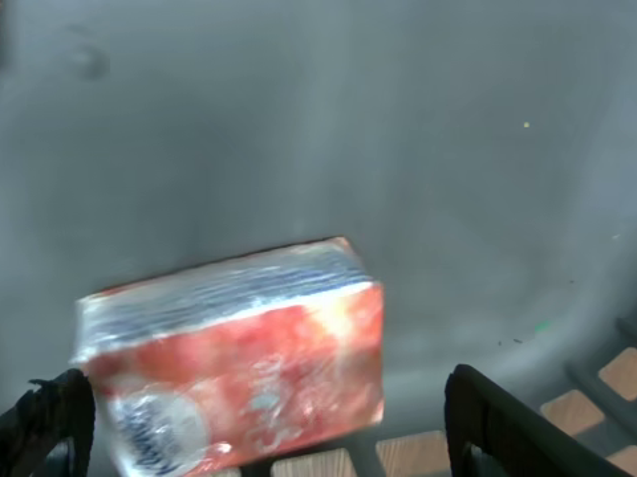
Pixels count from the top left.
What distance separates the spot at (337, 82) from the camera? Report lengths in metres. Looks like 0.101 m.
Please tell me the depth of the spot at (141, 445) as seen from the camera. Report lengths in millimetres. 98 mm or so.
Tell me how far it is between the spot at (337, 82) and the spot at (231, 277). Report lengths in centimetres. 5.3 cm or so.
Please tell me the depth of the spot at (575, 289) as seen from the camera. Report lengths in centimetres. Its depth is about 16.2 cm.
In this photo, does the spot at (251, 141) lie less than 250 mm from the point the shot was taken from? Yes.
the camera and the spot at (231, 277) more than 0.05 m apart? Yes.
